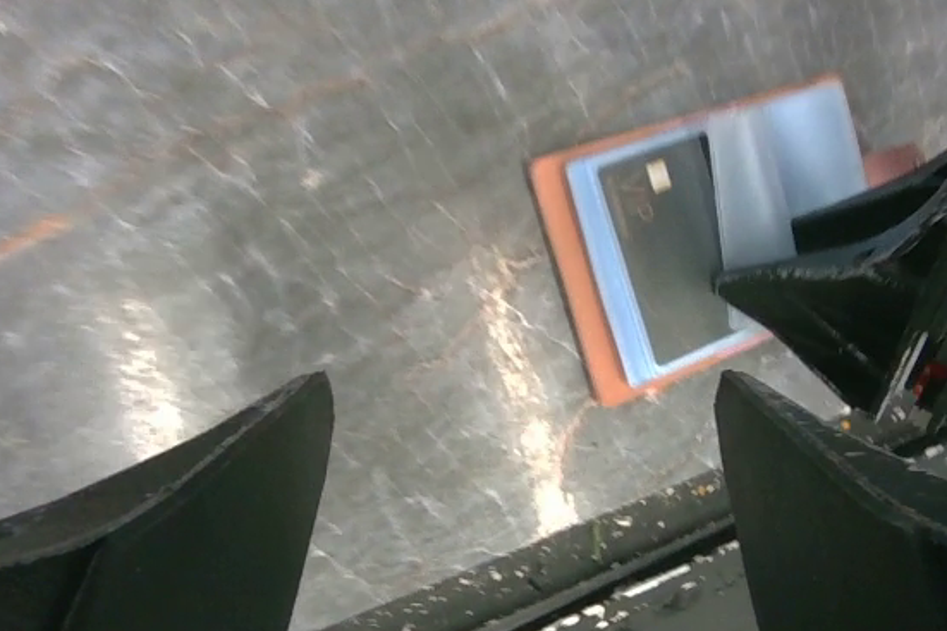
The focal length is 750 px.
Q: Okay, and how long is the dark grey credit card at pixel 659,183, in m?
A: It measures roughly 0.085 m.
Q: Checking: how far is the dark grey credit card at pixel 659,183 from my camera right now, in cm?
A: Depth: 31.0 cm.
